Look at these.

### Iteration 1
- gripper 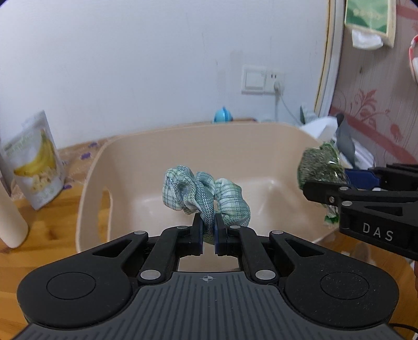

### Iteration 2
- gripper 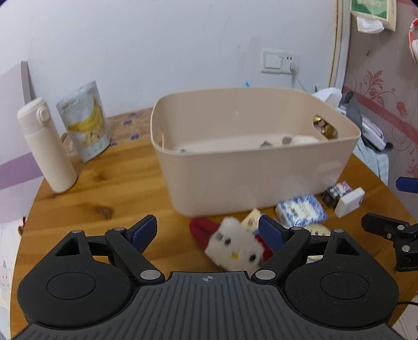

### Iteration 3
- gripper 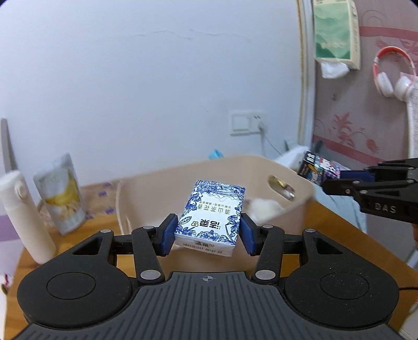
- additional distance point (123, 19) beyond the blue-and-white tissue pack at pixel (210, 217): 26.4 centimetres
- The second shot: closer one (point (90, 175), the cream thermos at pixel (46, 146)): the cream thermos at pixel (46, 146)
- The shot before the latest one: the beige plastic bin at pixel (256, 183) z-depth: 21.6 centimetres
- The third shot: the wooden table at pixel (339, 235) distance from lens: 31.9 centimetres
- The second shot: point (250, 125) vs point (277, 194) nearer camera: point (277, 194)
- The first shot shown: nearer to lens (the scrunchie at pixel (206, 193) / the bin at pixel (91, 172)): the scrunchie
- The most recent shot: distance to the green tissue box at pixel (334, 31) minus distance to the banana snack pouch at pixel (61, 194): 12.3 centimetres
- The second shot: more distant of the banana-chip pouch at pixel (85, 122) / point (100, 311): the banana-chip pouch at pixel (85, 122)
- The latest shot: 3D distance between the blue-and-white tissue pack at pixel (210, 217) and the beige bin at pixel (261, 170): 29.5 centimetres
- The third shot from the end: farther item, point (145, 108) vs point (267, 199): point (145, 108)
